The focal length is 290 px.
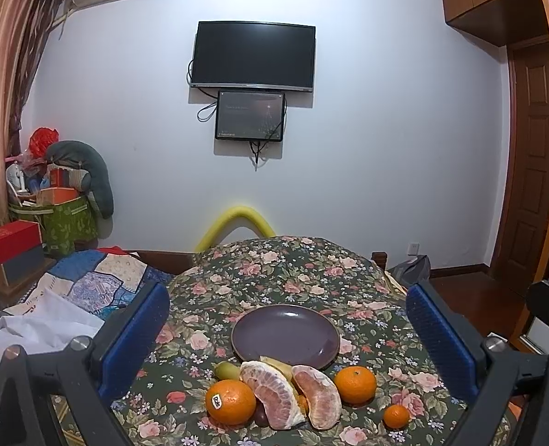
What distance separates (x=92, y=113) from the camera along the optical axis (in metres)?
1.526

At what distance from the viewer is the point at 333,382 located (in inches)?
14.56

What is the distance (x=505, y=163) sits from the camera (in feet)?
5.756

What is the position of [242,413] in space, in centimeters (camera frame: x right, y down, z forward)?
(-4.4, 24.5, 30.4)

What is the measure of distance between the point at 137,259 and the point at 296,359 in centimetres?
92.4

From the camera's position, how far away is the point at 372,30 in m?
1.507

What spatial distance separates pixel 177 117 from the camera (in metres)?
1.594

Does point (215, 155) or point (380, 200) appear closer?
point (215, 155)

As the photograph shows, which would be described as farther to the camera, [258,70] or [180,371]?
[258,70]

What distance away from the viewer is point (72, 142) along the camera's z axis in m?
1.430

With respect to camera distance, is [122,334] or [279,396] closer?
[122,334]

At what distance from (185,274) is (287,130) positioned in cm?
112.8

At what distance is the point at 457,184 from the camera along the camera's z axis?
1.837 metres

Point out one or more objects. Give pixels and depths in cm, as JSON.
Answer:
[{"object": "flowery cloth", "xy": [269, 274], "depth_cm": 82.7}]

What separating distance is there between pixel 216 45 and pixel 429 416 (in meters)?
1.839

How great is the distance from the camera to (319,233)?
6.082ft

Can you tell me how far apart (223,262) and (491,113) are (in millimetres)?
2326

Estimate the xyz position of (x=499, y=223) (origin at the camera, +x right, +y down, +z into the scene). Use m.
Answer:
(1.914, 0.048, 1.875)
